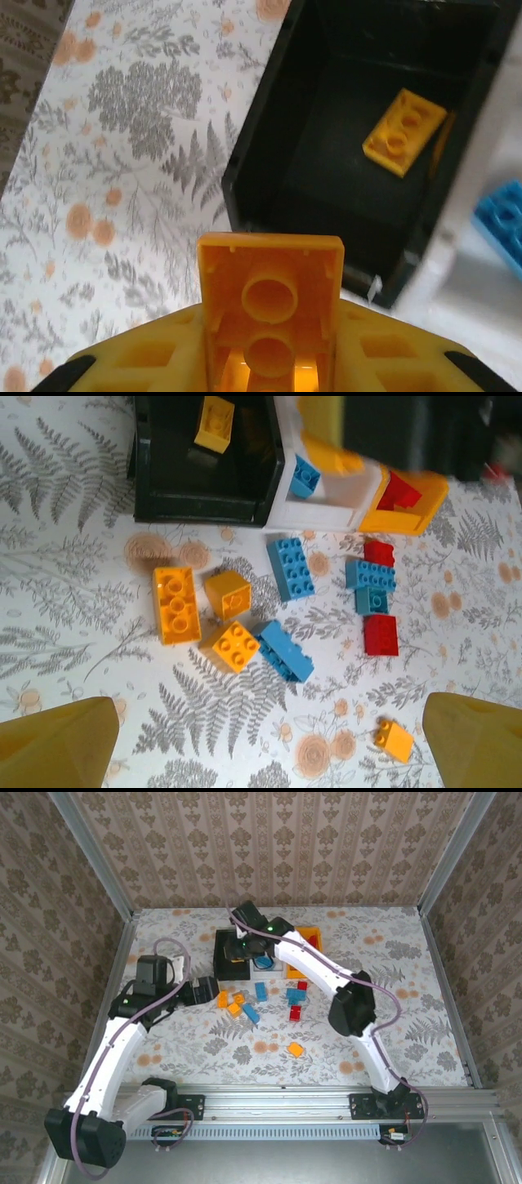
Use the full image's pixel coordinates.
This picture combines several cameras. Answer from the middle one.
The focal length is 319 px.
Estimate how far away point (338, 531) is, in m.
0.358
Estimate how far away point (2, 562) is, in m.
0.231
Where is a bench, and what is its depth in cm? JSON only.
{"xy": [74, 559], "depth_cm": 25.3}
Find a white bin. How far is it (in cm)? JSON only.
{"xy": [326, 518], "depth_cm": 34.0}
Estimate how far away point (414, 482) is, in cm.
41.9
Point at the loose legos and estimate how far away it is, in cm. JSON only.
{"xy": [291, 568], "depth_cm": 32.9}
